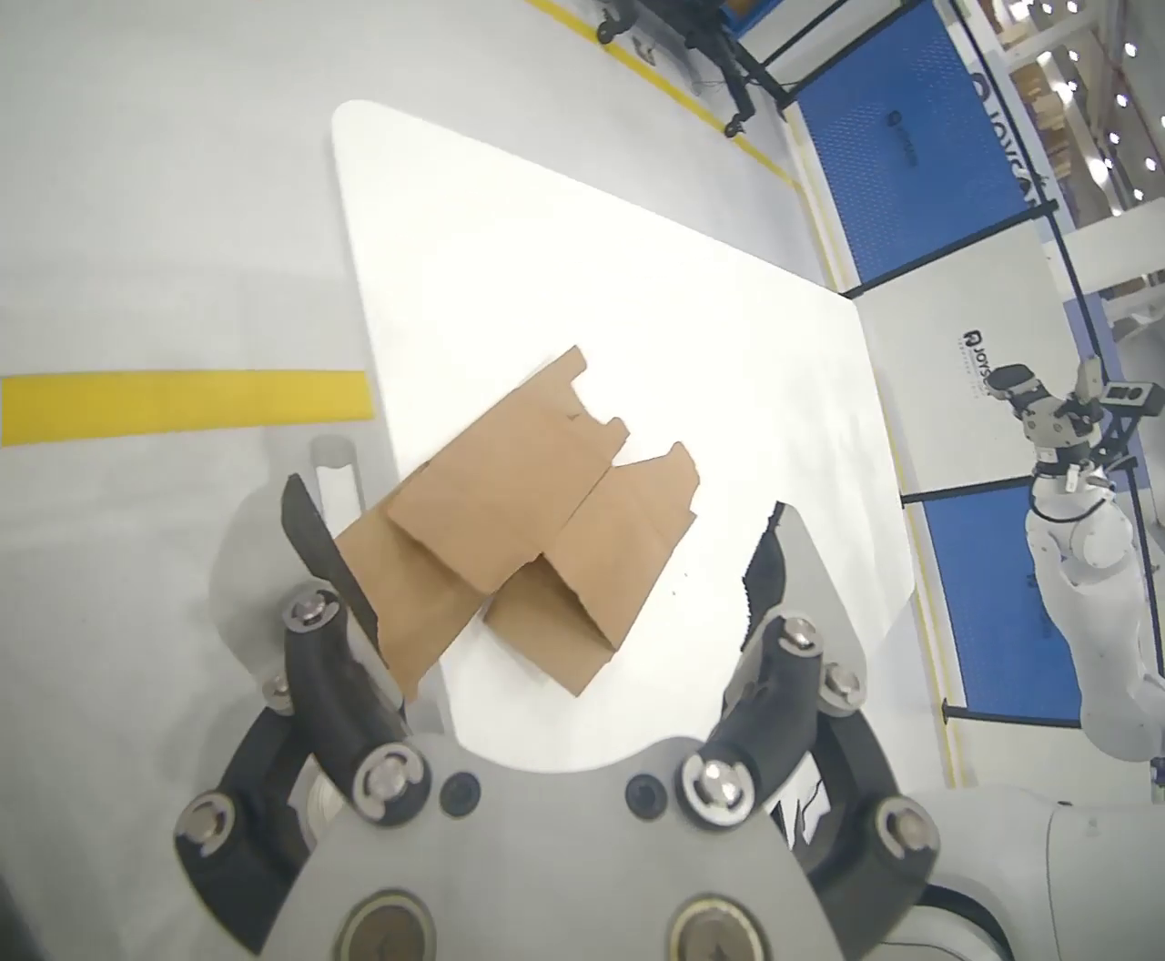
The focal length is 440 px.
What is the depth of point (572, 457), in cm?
26.9
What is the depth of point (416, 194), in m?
0.25
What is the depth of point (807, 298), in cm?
67.6
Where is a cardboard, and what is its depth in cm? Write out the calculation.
Pixel: (523, 511)
Opposite edges: (443, 449), (612, 653)
Size in pixels = √((612 - 443)² + (653 - 449)²) = 265 px
Real size ≈ 15.2 cm
Distance from the camera = focal length × real size / size in pixels = 440 × 15.2 / 265 = 25.2 cm
